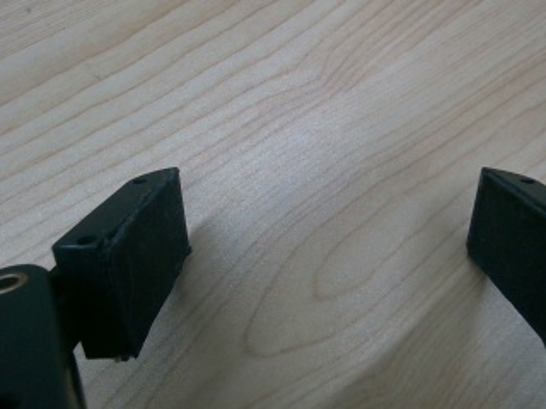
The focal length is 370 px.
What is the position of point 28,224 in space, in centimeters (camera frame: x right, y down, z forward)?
(-6.9, 0.6, 11.0)

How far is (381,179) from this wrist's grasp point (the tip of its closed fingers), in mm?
18

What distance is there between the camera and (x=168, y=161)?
11.6 centimetres

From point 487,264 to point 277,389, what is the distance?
0.194 ft

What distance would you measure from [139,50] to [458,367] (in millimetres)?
141

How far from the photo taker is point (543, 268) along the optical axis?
6.7cm

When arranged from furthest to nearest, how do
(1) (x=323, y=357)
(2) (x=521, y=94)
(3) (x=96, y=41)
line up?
(3) (x=96, y=41) > (2) (x=521, y=94) > (1) (x=323, y=357)

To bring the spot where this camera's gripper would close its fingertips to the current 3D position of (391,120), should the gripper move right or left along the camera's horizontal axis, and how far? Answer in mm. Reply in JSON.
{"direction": "right", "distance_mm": 24}

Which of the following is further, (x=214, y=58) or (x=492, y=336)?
(x=214, y=58)

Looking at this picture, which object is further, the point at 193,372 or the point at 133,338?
the point at 193,372

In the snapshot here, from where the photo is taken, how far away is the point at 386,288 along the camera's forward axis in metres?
0.10

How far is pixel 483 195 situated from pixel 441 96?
0.05 m

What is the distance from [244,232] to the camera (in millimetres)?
105

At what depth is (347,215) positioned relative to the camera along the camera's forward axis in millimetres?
104

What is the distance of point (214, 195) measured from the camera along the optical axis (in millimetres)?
110

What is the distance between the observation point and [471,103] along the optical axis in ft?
0.38

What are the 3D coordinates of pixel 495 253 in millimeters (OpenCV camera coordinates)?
(51, 11, 80)

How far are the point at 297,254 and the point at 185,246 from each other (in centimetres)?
3.0

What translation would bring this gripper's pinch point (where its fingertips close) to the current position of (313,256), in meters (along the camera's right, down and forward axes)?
(-0.003, 0.019, -0.006)

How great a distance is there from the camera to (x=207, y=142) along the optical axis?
0.385 ft

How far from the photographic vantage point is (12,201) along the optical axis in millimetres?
113

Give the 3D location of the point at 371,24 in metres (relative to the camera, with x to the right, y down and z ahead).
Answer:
(0.036, -0.067, 0.134)

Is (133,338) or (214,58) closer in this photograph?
(133,338)

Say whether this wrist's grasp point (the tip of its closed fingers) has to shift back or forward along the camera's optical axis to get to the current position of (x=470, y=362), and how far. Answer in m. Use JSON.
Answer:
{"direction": "back", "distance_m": 0.020}

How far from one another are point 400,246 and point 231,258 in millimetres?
46

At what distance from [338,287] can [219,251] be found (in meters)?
0.03

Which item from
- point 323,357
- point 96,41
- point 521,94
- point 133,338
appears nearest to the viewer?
point 133,338
